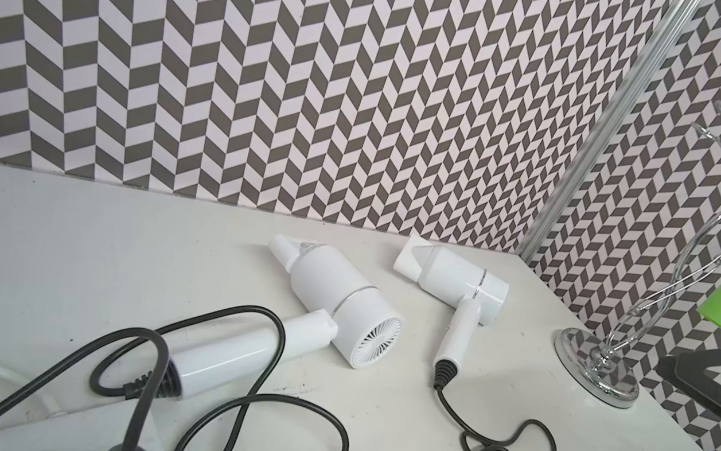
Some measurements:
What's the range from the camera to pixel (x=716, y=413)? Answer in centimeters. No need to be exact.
20 cm.

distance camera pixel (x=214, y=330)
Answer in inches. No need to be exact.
14 in.

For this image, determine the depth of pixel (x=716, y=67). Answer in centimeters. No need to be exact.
64 cm.

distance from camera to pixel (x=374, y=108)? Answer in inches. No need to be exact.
23 in.

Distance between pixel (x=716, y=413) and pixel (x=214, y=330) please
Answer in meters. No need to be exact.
0.38 m.

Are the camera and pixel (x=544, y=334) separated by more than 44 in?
Nope.

